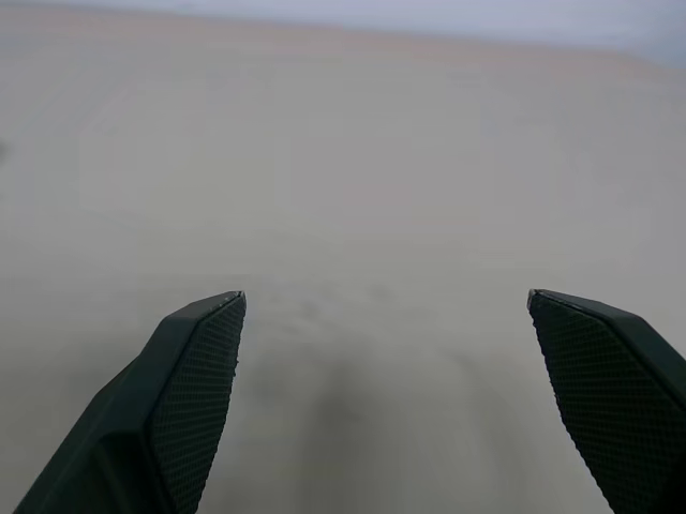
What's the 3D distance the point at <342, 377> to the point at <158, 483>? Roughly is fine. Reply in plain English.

distance from the point at <342, 377> to the point at <158, 483> is roughly 79mm

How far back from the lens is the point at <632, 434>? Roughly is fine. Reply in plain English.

The point at <632, 434> lies at roughly 67mm from the camera.

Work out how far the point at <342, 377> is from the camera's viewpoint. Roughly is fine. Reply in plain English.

The estimated depth of the point at <342, 377> from the camera is 134mm.

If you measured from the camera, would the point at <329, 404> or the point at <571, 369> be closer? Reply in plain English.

Looking at the point at <329, 404> and the point at <571, 369>, what sits nearer the lens is the point at <571, 369>.

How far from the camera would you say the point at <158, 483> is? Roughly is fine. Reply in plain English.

From where the picture was taken, the point at <158, 483> is about 60mm away.

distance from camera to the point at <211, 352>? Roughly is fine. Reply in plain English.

From the lens, the point at <211, 352> is about 79mm away.

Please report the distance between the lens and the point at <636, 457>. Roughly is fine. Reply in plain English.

The image puts the point at <636, 457> at a depth of 66mm.

